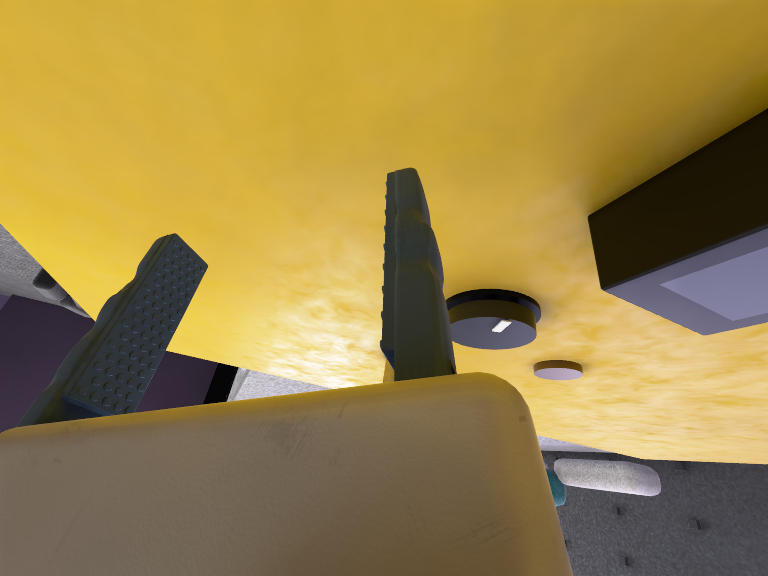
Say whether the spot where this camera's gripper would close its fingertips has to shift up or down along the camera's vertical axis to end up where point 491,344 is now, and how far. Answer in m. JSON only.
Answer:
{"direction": "down", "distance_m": 0.091}

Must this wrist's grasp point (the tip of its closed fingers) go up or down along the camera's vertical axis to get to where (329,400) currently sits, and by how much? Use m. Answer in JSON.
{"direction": "down", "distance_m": 0.056}

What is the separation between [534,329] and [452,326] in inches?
2.70

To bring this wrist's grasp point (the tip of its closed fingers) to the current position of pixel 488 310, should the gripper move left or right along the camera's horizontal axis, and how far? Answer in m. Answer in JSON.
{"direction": "right", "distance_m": 0.083}

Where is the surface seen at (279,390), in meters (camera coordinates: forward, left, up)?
(1.287, 0.400, -0.392)

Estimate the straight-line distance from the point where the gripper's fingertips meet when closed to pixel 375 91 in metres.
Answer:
0.054

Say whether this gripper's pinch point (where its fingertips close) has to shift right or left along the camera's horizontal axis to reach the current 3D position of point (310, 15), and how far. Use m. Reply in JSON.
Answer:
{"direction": "left", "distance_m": 0.031}

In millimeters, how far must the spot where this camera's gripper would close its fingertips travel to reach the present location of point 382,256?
132

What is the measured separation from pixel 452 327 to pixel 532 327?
6.7cm

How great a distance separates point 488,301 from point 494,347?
75 millimetres

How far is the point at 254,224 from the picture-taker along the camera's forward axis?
0.816 feet

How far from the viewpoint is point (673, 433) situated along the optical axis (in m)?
0.699

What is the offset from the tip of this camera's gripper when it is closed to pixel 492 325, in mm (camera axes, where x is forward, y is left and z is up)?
(159, -90, -68)

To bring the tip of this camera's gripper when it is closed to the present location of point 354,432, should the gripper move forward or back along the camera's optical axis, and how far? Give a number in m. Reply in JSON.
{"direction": "back", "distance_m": 0.078}

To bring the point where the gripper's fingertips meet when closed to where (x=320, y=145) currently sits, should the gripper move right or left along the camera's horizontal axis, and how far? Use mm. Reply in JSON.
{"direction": "left", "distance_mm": 37}

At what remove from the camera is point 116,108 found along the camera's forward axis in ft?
0.574

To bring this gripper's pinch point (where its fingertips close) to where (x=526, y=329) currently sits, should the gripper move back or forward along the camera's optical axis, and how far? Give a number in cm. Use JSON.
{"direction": "forward", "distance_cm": 15.6}

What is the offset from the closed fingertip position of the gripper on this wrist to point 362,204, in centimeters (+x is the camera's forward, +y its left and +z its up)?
(8.2, 1.7, 1.7)

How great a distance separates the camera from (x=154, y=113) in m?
0.174

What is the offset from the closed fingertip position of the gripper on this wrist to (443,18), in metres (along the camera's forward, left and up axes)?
(-0.011, -0.018, 0.061)
